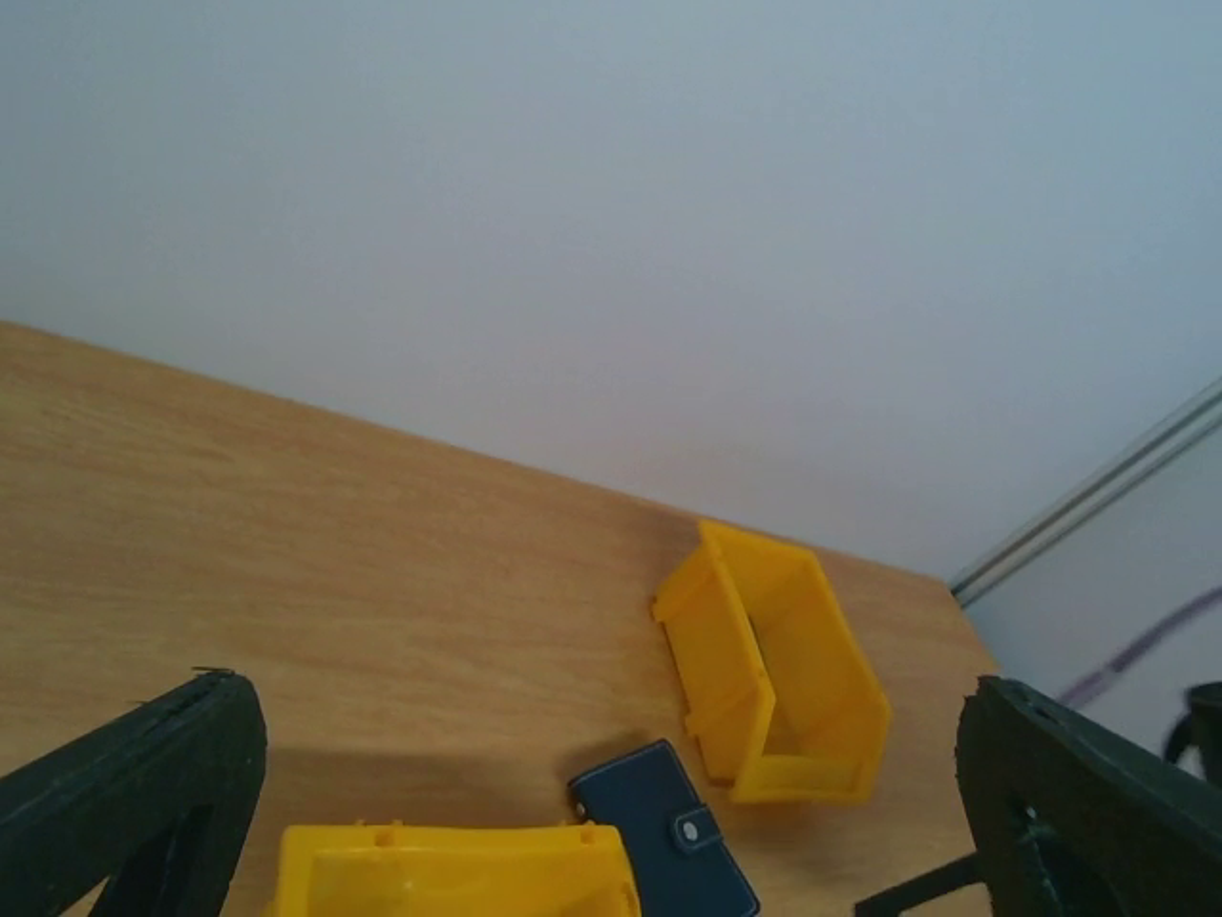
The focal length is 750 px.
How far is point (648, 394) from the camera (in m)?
0.577
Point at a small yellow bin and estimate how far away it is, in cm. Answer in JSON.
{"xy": [808, 669], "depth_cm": 55.4}
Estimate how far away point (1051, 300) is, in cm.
60.1
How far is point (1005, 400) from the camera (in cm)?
67.8
